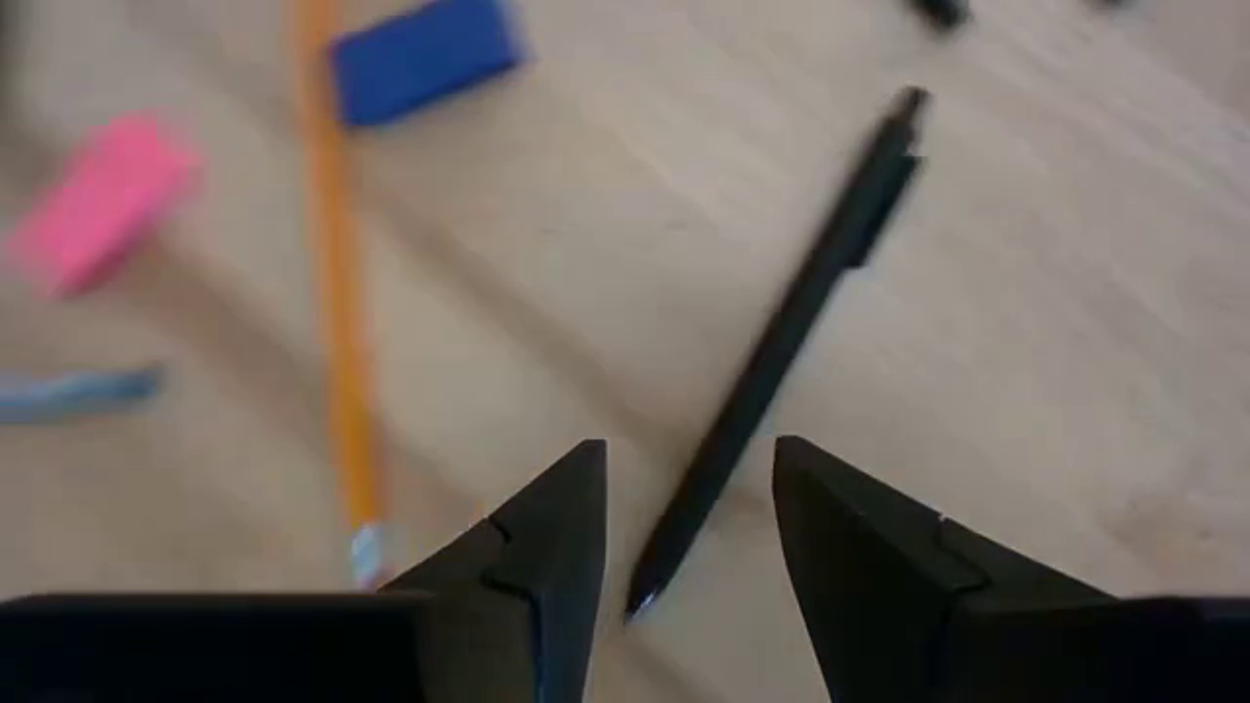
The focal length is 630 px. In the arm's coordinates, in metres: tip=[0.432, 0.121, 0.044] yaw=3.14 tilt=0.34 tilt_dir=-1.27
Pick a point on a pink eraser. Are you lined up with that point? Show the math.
Pink eraser: at (102, 200)
Where the gripper would land: (690, 420)
Error right in the picture ~ -0.160 m
Error up in the picture ~ 0.058 m
Picture right, in the arm's axes = (cos(yaw), sin(yaw)) = (cos(3.14), sin(3.14)) = (-1.000, 0.002)
Picture up, in the arm's axes = (-sin(yaw), cos(yaw)) = (-0.002, -1.000)
Move = error right * picture right + error up * picture up = -0.160 * (-1.000, 0.002) + 0.058 * (-0.002, -1.000) = (0.160, -0.058) m
Target = tip + move = (0.432, 0.121) + (0.160, -0.058) = (0.592, 0.063) m
Distance to move = sqrt(0.160**2 + (-0.058)**2) = 0.170 m
Lined up (within 0.02 m)? 0.170 >= 0.02, so no
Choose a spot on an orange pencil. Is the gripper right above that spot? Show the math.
Orange pencil: at (334, 274)
Where the gripper would land: (690, 420)
Error right in the picture ~ -0.094 m
Error up in the picture ~ 0.038 m
Picture right, in the arm's axes = (cos(yaw), sin(yaw)) = (cos(3.14), sin(3.14)) = (-1.000, 0.002)
Picture up, in the arm's axes = (-sin(yaw), cos(yaw)) = (-0.002, -1.000)
Move = error right * picture right + error up * picture up = -0.094 * (-1.000, 0.002) + 0.038 * (-0.002, -1.000) = (0.094, -0.038) m
Target = tip + move = (0.432, 0.121) + (0.094, -0.038) = (0.526, 0.083) m
Distance to move = sqrt(0.094**2 + (-0.038)**2) = 0.101 m
Lined up (within 0.02 m)? 0.101 >= 0.02, so no
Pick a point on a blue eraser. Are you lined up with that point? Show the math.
Blue eraser: at (422, 55)
Where the gripper would land: (690, 420)
Error right in the picture ~ -0.068 m
Error up in the picture ~ 0.094 m
Picture right, in the arm's axes = (cos(yaw), sin(yaw)) = (cos(3.14), sin(3.14)) = (-1.000, 0.002)
Picture up, in the arm's axes = (-sin(yaw), cos(yaw)) = (-0.002, -1.000)
Move = error right * picture right + error up * picture up = -0.068 * (-1.000, 0.002) + 0.094 * (-0.002, -1.000) = (0.068, -0.094) m
Target = tip + move = (0.432, 0.121) + (0.068, -0.094) = (0.500, 0.027) m
Distance to move = sqrt(0.068**2 + (-0.094)**2) = 0.116 m
Lined up (within 0.02 m)? 0.116 >= 0.02, so no
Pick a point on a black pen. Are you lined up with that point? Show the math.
Black pen: at (782, 350)
Where the gripper would land: (690, 420)
Error right in the picture ~ 0.023 m
Error up in the picture ~ 0.017 m
Picture right, in the arm's axes = (cos(yaw), sin(yaw)) = (cos(3.14), sin(3.14)) = (-1.000, 0.002)
Picture up, in the arm's axes = (-sin(yaw), cos(yaw)) = (-0.002, -1.000)
Move = error right * picture right + error up * picture up = 0.023 * (-1.000, 0.002) + 0.017 * (-0.002, -1.000) = (-0.023, -0.017) m
Target = tip + move = (0.432, 0.121) + (-0.023, -0.017) = (0.409, 0.104) m
Distance to move = sqrt((-0.023)**2 + (-0.017)**2) = 0.029 m
Lined up (within 0.02 m)? 0.029 >= 0.02, so no
